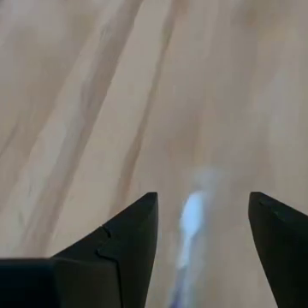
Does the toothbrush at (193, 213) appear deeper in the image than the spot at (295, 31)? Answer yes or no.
No
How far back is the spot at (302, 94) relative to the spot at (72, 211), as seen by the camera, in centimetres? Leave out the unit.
3.8
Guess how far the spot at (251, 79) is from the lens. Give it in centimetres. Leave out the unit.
27.3
